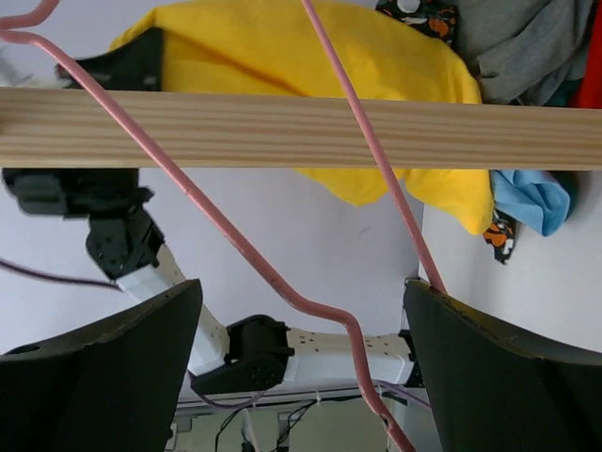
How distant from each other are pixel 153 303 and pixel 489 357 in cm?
9.0

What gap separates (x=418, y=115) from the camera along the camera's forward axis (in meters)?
0.202

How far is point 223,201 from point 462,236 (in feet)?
1.588

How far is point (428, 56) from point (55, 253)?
74.4 cm

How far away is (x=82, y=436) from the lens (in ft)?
0.226

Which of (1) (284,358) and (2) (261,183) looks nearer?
(1) (284,358)

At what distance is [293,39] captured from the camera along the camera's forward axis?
394mm

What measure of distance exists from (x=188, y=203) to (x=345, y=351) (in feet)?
1.440

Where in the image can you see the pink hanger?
[282,282]

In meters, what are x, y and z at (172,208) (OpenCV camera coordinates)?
(-0.271, -0.024, 0.740)

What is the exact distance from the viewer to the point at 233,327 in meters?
0.494

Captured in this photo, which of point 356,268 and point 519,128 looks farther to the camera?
point 356,268

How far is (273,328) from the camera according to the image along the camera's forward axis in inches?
19.37

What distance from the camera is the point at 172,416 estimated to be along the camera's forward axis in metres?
0.113

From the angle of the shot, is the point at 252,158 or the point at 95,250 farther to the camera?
the point at 95,250

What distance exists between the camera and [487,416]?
0.079 m

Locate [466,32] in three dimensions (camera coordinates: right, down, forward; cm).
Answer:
(20.6, -24.1, 46.8)

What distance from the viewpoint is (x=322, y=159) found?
188 millimetres
